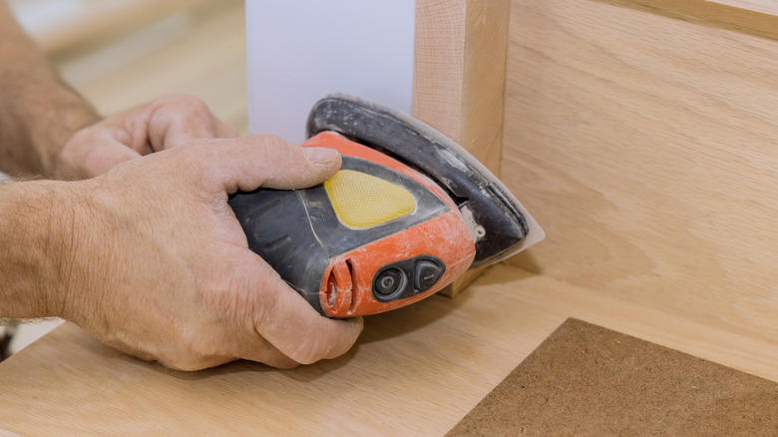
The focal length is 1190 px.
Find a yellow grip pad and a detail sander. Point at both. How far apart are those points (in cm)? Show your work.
Yellow grip pad: pixel (366, 199), depth ~ 55.1 cm
Detail sander: pixel (382, 214), depth ~ 54.4 cm
Difference in the image plane ~ 1.0 cm
Depth difference = 55.1 - 54.4 = 0.7 cm
Distance = sqrt(difference in the image plane**2 + depth difference**2) = sqrt(1.0**2 + 0.7**2) = 1.2 cm
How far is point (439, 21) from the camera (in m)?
0.59
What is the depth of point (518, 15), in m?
0.61
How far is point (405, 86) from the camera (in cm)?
61.9
